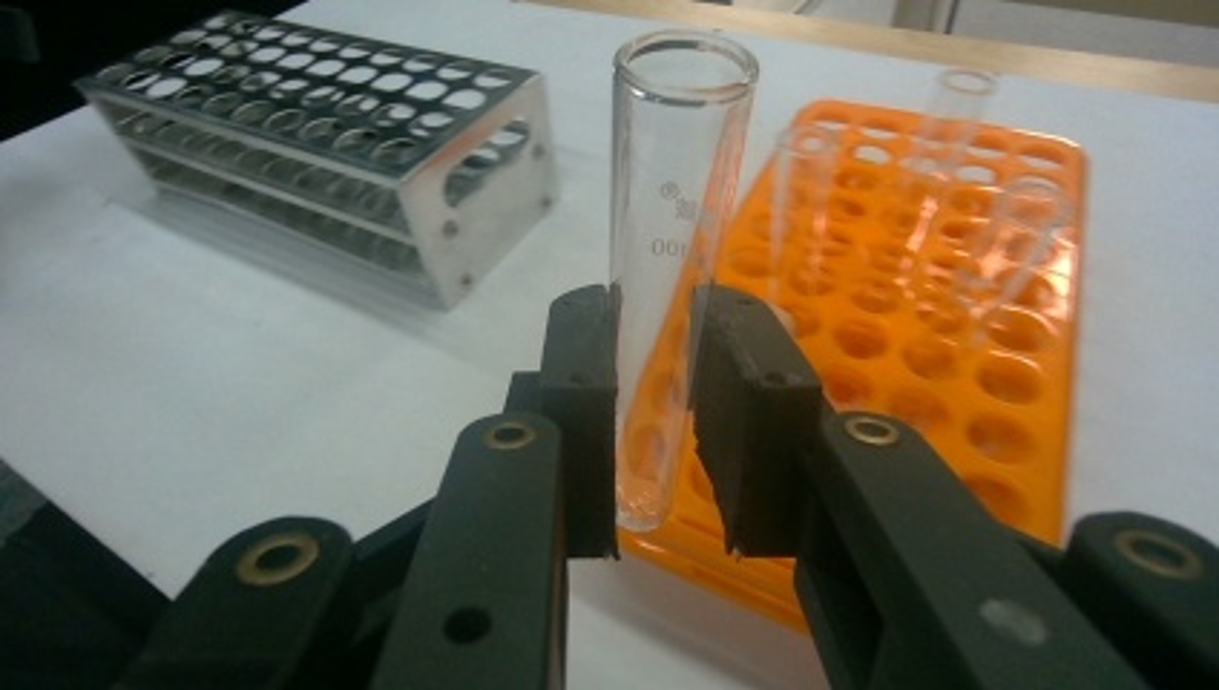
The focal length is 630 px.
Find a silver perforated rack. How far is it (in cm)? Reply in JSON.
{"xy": [366, 139], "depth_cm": 26.9}
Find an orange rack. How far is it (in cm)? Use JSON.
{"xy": [970, 380], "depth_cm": 18.9}
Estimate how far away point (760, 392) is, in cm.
7.8
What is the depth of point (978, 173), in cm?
25.9
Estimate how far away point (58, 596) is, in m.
0.217
